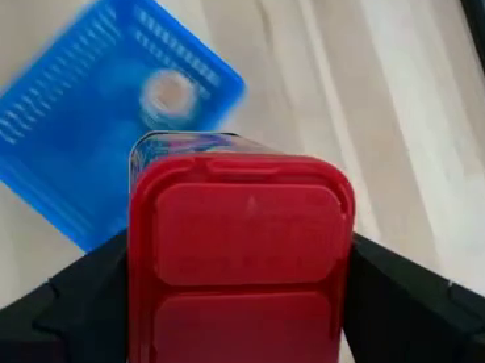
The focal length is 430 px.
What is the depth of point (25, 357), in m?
0.049
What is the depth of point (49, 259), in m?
0.313
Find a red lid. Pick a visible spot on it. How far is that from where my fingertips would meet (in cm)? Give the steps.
Where the fingertips would meet: pixel (239, 249), depth: about 10.9 cm
Red lid: pixel (242, 217), depth: about 8.5 cm
Ahead = object depth - fingertip depth = 8.5 - 10.9 = -2.4 cm
Right of the fingertips: about -0.2 cm
Down from the fingertips: about -1.0 cm
Total distance = sqrt(ahead^2 + right^2 + down^2) = sqrt((-2.4)^2 + (-0.2)^2 + (-1.0)^2) = 2.6 cm
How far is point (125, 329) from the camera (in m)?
0.088
